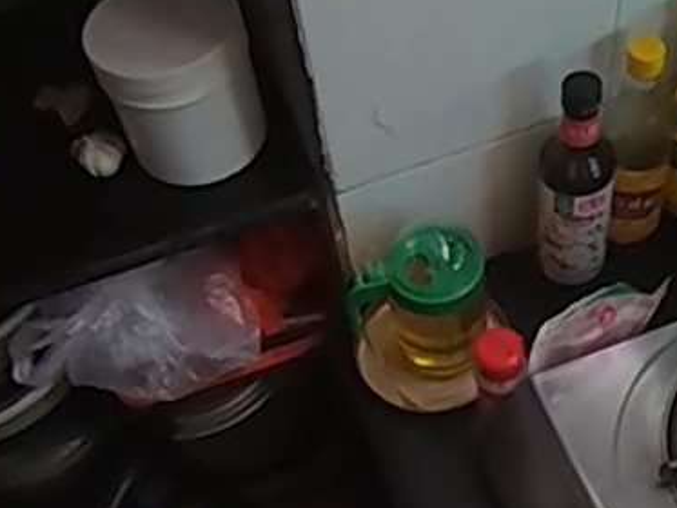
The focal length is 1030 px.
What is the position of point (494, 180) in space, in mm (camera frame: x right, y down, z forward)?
(142, -67, 936)

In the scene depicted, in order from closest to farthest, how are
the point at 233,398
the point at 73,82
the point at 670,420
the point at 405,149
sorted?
1. the point at 670,420
2. the point at 405,149
3. the point at 73,82
4. the point at 233,398

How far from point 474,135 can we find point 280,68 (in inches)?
6.87

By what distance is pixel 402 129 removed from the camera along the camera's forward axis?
86.2 cm

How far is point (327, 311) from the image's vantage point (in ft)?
3.459

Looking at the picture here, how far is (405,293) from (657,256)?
270 millimetres

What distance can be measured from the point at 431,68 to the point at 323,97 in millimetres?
91

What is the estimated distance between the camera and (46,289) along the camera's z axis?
929 mm

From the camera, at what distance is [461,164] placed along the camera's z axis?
914 millimetres

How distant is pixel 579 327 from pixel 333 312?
318 mm

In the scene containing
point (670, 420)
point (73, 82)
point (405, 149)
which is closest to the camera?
point (670, 420)

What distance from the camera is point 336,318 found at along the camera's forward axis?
1054 millimetres

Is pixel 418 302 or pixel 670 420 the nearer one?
pixel 670 420

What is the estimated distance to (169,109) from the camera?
2.849ft

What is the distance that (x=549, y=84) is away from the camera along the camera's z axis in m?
0.862

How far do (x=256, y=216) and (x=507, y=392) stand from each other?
0.858ft

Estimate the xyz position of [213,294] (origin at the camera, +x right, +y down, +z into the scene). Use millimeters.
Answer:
(-117, 39, 980)

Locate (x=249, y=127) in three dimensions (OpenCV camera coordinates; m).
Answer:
(-0.076, -0.108, 0.899)

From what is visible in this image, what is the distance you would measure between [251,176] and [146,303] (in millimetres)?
166

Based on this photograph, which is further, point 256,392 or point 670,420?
point 256,392

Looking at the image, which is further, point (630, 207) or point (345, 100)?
point (630, 207)

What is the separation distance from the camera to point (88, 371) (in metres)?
1.016

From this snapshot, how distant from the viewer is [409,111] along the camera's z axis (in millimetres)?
850
